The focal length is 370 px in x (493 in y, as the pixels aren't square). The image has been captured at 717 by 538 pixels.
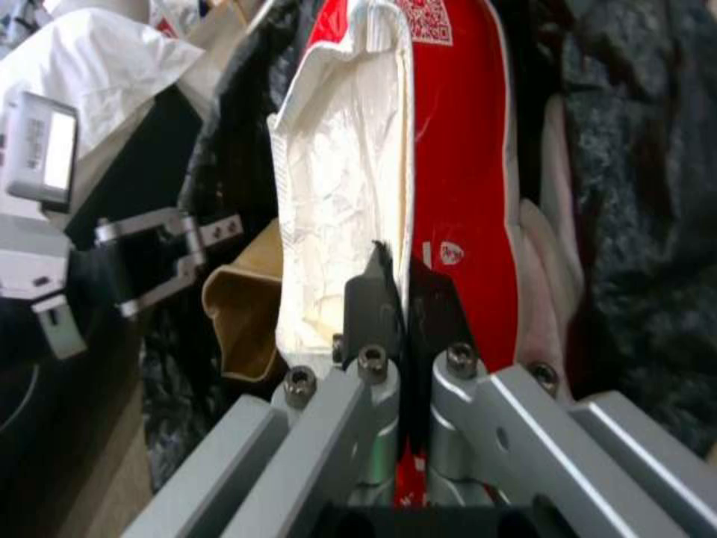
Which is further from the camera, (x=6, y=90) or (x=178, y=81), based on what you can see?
(x=178, y=81)

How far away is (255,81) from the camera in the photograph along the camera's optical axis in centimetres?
22.3

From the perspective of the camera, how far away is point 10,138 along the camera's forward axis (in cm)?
18.2

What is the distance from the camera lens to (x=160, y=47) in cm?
86.6

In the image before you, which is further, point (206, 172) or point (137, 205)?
point (137, 205)

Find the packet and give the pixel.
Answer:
[456, 164]

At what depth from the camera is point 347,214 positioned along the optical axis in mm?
139

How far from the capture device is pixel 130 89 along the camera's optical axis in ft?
2.711

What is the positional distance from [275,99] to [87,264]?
0.412 feet

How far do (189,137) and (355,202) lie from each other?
3.103 feet

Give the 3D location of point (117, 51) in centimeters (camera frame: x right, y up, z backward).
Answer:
(-55.1, 36.1, -81.7)

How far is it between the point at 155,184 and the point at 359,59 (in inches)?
35.93

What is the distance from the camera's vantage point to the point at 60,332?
0.610ft

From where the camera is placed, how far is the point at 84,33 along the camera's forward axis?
0.783m

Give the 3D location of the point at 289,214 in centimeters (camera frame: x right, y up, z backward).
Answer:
(-2.9, 1.6, -14.9)

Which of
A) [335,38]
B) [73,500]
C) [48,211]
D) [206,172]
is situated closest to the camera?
[335,38]

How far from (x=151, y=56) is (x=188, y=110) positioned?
0.386 feet

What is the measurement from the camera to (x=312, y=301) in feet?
0.477
